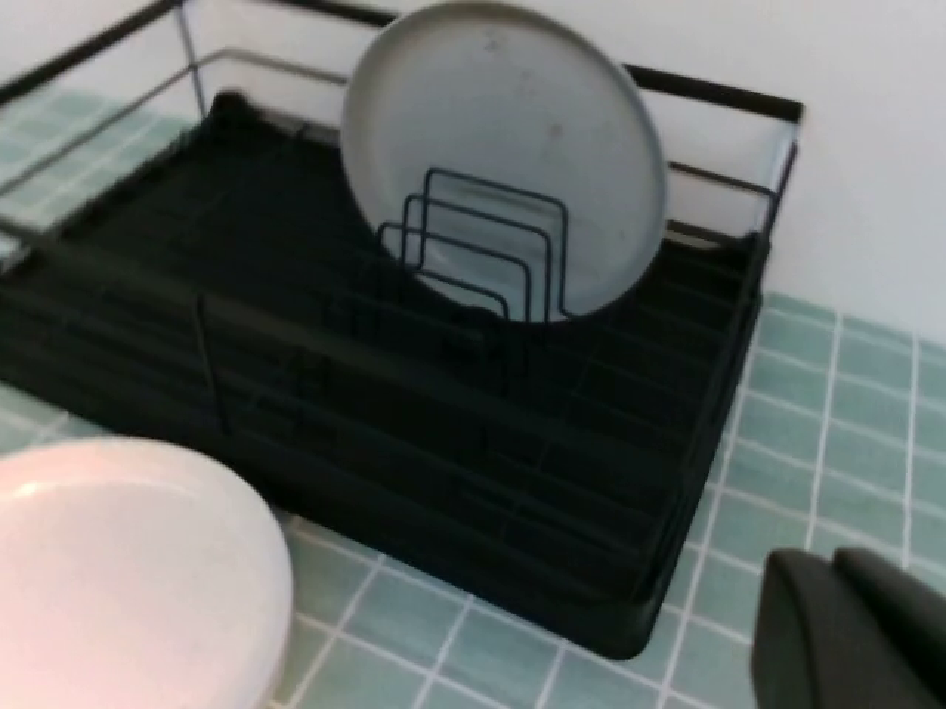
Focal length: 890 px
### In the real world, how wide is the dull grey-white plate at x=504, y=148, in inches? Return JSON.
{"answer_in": 8.1}

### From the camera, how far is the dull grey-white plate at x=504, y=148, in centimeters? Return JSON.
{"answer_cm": 51.8}

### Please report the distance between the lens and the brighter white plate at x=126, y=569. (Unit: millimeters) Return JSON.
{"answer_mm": 383}

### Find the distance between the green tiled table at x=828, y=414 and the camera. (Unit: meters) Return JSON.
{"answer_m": 0.488}

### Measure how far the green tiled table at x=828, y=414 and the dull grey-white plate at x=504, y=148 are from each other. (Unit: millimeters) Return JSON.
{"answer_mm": 233}

